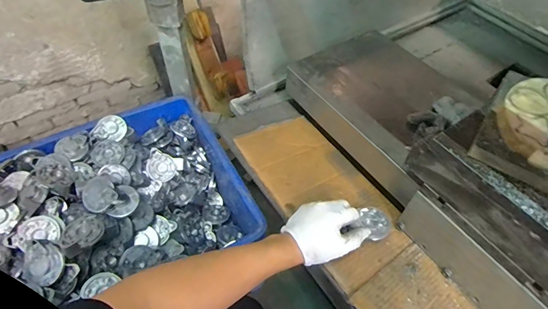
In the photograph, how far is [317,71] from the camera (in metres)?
0.70

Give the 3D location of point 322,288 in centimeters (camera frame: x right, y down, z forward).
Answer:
(17.0, 46.8, 122.5)

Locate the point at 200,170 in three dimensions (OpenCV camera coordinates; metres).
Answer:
(-0.183, 0.039, 0.874)

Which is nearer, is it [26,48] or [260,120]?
[260,120]

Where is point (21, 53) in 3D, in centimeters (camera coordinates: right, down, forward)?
(-92.0, -36.7, 127.9)

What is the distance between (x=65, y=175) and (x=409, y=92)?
67.5cm

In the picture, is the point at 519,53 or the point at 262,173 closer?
the point at 262,173

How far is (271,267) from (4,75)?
1.36 meters

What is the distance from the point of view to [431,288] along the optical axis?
530 mm

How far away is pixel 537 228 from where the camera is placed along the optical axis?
1.290 ft

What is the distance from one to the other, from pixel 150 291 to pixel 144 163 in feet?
1.48

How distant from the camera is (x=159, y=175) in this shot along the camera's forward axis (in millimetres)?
795

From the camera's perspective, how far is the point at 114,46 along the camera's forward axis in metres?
1.46

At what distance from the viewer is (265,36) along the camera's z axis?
0.72 m

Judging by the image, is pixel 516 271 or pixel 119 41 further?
pixel 119 41

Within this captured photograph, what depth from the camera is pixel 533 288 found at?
44.0 cm

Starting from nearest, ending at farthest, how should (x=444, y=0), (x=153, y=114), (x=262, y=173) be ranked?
(x=262, y=173)
(x=153, y=114)
(x=444, y=0)

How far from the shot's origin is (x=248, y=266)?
45.9cm

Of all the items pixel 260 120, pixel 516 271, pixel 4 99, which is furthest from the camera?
pixel 4 99

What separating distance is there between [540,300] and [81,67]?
1.61m

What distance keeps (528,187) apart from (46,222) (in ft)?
2.40

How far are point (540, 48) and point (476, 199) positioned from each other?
0.79 metres

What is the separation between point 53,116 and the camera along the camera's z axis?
152.7cm
